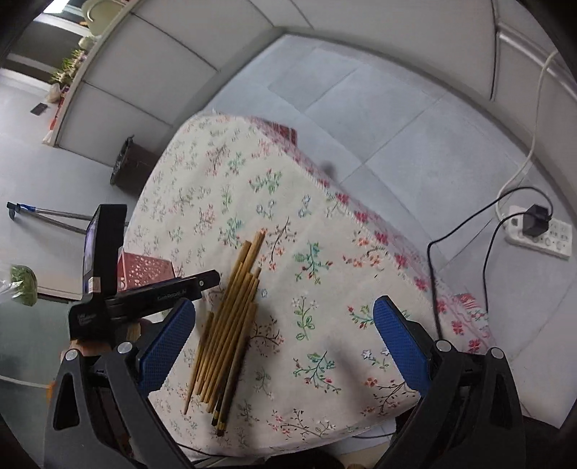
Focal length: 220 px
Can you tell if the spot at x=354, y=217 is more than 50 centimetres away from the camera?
No
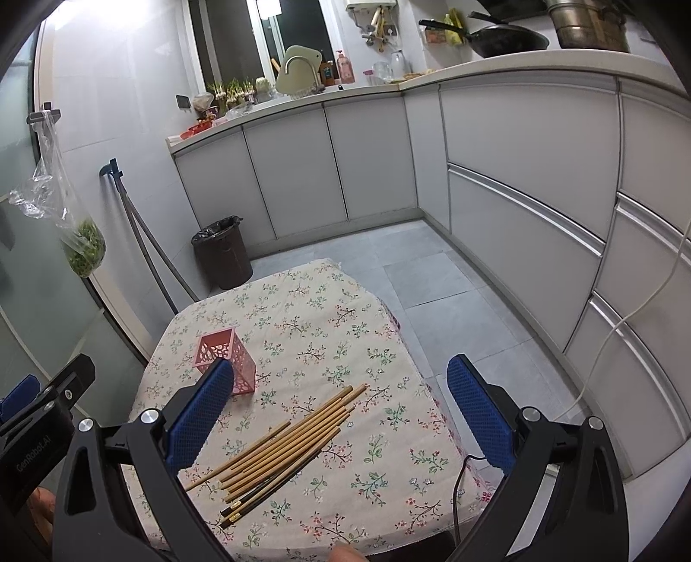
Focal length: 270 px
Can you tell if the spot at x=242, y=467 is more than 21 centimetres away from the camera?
Yes
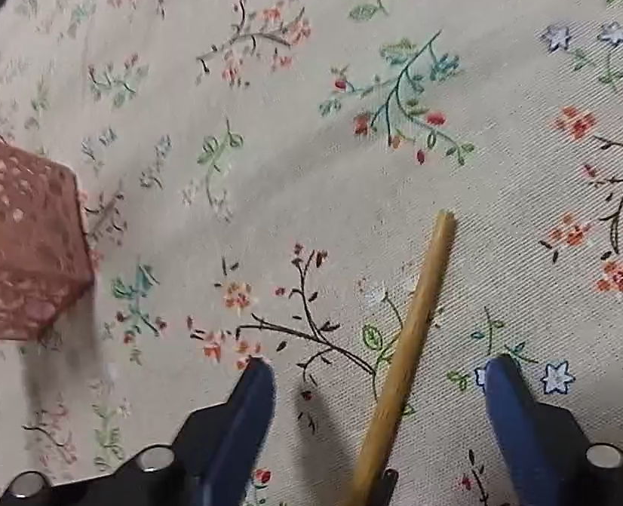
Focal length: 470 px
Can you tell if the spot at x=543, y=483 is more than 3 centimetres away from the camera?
Yes
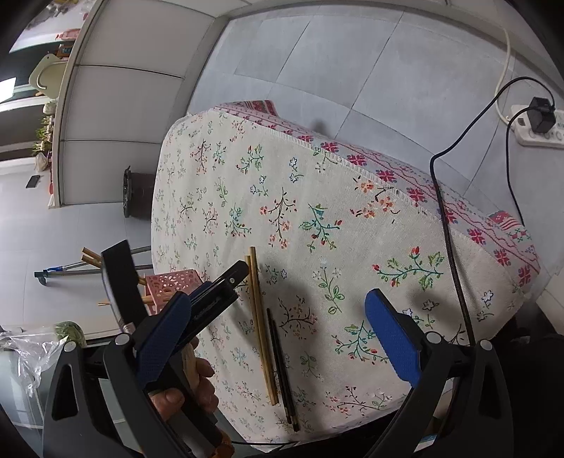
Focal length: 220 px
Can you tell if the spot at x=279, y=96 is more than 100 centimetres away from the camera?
No
